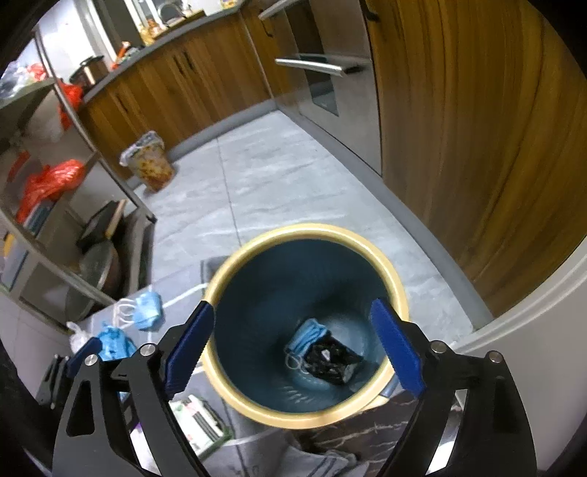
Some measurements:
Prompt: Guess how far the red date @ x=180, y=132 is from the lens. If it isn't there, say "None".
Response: None

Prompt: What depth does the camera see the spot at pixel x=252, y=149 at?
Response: 105.9 cm

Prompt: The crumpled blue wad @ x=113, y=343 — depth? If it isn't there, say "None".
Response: 27.2 cm

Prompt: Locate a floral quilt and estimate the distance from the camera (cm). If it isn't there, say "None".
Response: None

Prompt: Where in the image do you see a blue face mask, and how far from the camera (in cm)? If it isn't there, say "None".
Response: x=306, y=337, 44.7 cm

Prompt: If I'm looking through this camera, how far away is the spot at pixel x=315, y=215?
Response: 68.7 cm

